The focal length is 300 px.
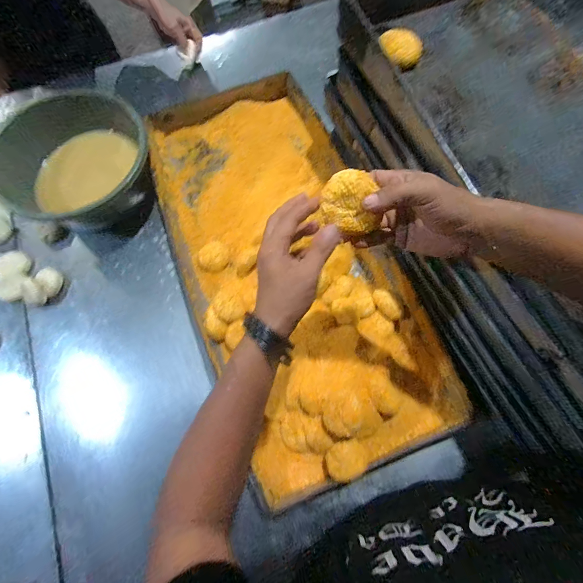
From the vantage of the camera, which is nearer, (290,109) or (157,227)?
(157,227)

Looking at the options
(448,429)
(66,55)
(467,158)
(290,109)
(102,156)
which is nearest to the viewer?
(467,158)

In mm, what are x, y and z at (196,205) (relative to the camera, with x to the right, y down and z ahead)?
(-207, -188, 654)

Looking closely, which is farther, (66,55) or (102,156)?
(66,55)

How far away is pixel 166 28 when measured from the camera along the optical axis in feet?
2.41

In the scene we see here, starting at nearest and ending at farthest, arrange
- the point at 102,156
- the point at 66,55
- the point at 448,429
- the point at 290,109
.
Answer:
the point at 448,429, the point at 102,156, the point at 290,109, the point at 66,55

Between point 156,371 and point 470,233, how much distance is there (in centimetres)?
55.8

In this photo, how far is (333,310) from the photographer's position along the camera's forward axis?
53.5 cm

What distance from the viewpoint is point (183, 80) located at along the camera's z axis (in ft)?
2.63

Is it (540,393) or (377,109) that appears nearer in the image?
(540,393)

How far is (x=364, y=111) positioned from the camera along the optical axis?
504 millimetres

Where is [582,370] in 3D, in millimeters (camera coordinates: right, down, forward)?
(301, 82, 311)

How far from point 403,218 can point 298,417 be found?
345mm

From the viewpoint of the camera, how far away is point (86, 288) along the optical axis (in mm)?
620

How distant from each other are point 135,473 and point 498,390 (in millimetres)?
618

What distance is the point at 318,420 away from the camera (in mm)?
460

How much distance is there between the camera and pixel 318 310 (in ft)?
1.78

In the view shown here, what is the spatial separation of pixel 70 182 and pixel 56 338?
1.021ft

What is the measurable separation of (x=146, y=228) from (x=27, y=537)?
1.900 ft

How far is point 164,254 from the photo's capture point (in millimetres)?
631

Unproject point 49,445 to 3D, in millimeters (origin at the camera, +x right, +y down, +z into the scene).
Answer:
(-439, 280, 545)

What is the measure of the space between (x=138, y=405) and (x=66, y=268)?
0.33 meters

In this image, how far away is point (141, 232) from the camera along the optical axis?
2.095 ft
